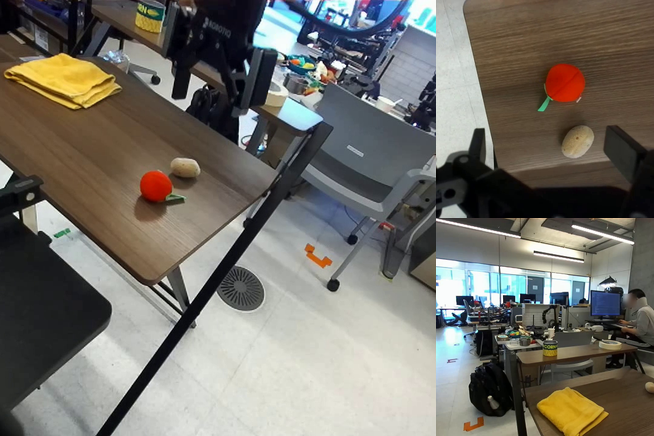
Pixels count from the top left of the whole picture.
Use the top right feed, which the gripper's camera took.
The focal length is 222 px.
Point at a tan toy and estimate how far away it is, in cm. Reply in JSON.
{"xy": [577, 142], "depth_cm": 34.6}
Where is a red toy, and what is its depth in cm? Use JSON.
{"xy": [565, 83], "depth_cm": 31.7}
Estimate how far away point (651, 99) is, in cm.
34.8
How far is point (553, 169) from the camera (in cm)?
39.7
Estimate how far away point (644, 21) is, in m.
0.32
